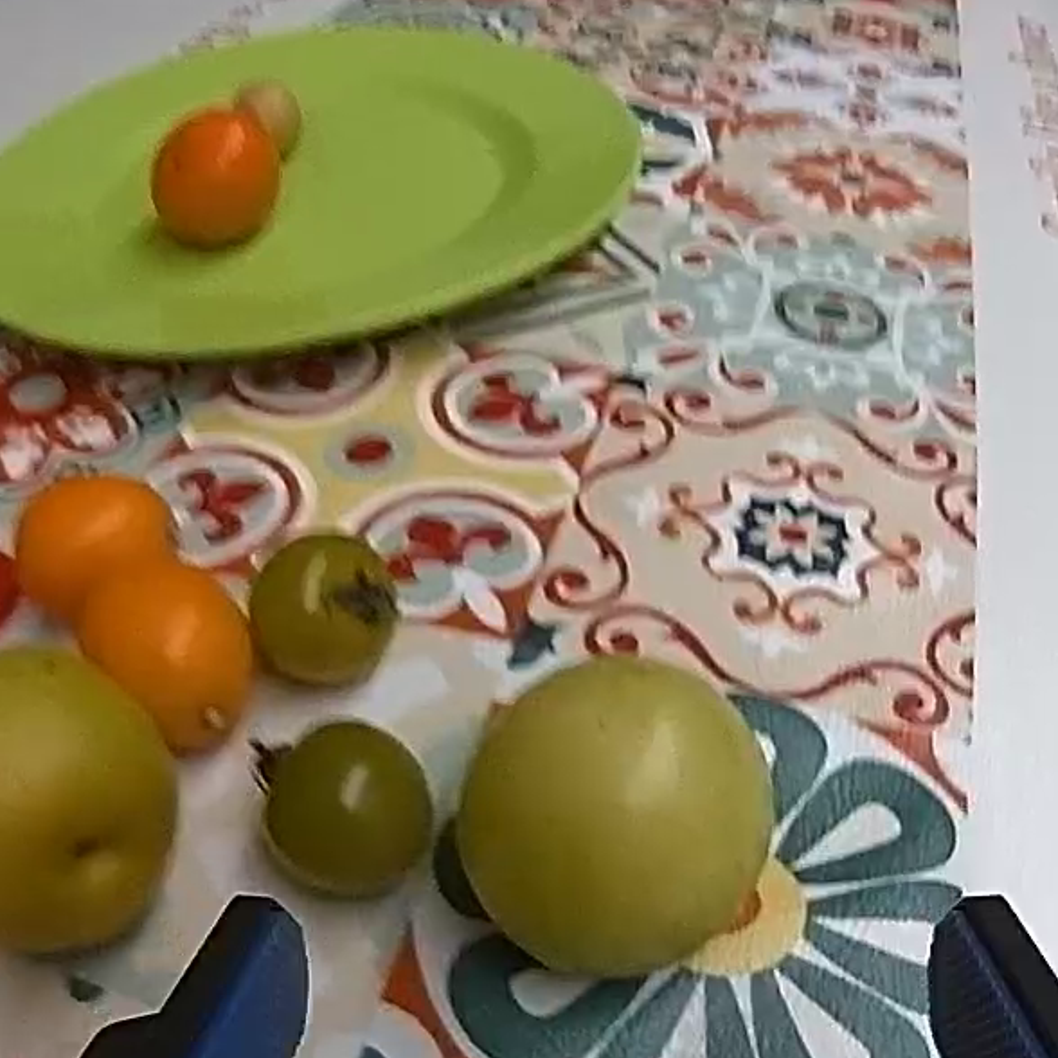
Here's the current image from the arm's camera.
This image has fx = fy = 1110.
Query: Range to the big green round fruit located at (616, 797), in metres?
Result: Roughly 0.154 m from the viewpoint.
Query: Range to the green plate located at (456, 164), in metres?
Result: Roughly 0.337 m from the viewpoint.
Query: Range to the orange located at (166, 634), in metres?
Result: Roughly 0.182 m from the viewpoint.
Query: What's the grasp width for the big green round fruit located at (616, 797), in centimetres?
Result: Looks like 4.7 cm.
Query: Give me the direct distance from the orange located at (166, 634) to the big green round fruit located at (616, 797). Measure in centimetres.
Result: Estimated: 8.6 cm.
